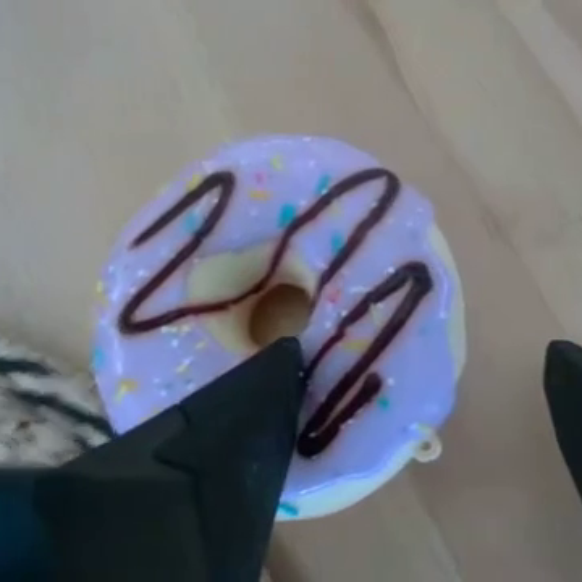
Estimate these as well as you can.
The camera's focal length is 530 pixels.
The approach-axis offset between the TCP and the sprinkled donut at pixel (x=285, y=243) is 5 millimetres.
